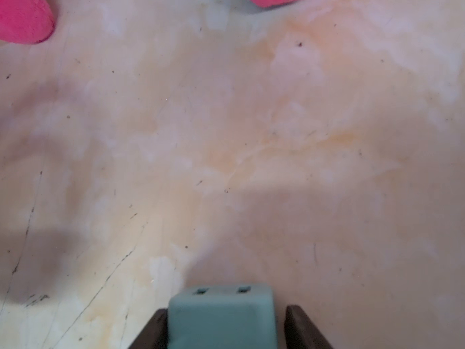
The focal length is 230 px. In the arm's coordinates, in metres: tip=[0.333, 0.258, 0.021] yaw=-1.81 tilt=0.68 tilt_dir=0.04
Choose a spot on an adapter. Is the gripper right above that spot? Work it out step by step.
Adapter: at (222, 343)
Where the gripper would land: (227, 327)
Offset right in the image ≈ 0.002 m
Offset up in the image ≈ 0.000 m
Image right, in the arm's axes = (cos(yaw), sin(yaw)) = (cos(-1.81), sin(-1.81)) = (-0.237, -0.972)
Image up, in the arm's axes = (-sin(yaw), cos(yaw)) = (0.972, -0.237)
Move = offset right × image right + offset up × image up = 0.002 × (-0.237, -0.972) + 0.000 × (0.972, -0.237) = (0.000, -0.002) m
Target = tip + move = (0.333, 0.258) + (0.000, -0.002) = (0.333, 0.256) m
Distance to move = √(0.000² + (-0.002)²) = 0.002 m
Lined up (within 0.02 m)? 0.002 < 0.02, so yes
